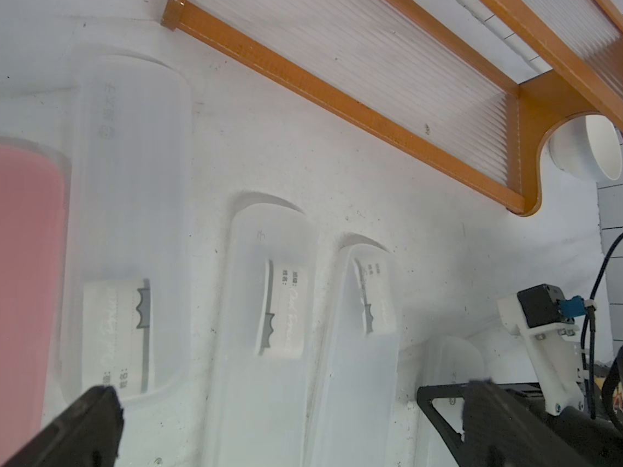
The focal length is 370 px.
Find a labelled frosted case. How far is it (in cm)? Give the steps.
Pixel: (123, 326)
Opposite edges: (68, 227), (188, 235)
Span in the image = √((188 - 68)² + (235 - 227)²) = 120 px
Actual span ≈ 7.8 cm
Distance from the camera = focal length × actual span / span in the image = 370 × 7.8 / 120 = 24.1 cm
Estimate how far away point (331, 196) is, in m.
0.351
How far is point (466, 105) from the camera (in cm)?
48.7
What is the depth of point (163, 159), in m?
0.269
